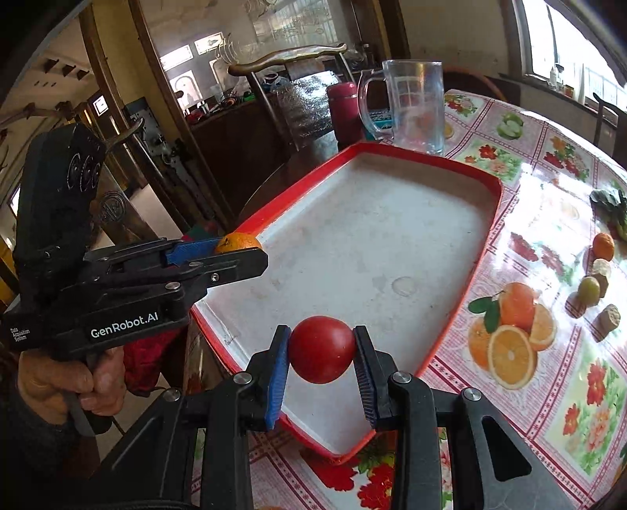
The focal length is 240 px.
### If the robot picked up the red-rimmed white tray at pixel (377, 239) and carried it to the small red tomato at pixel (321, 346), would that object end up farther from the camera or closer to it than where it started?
Closer

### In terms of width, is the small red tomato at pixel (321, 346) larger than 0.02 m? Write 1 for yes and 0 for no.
1

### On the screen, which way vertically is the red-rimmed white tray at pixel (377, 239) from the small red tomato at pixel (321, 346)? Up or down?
Up

